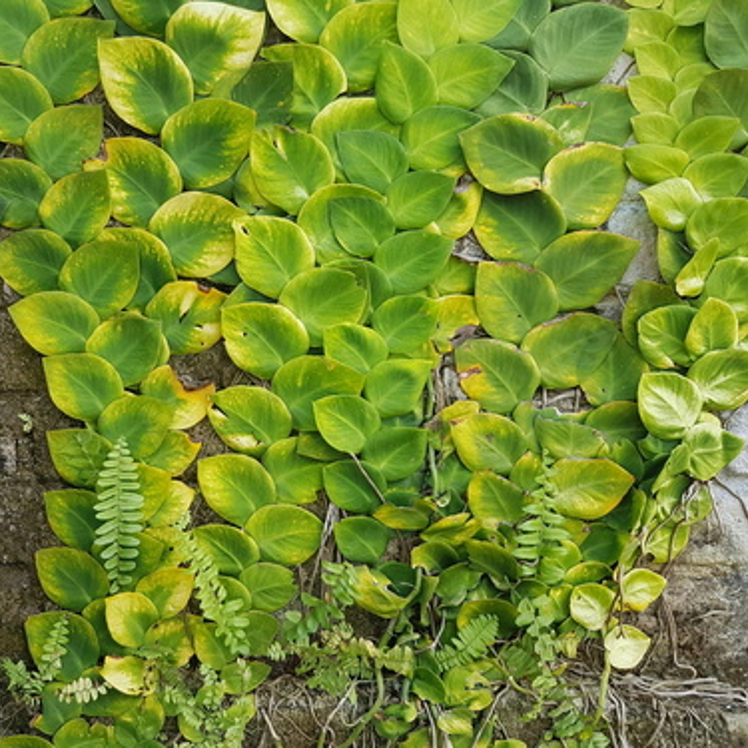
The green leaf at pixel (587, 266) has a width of 6.4 centimeters.
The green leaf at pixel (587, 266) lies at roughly 99.8 centimeters from the camera.
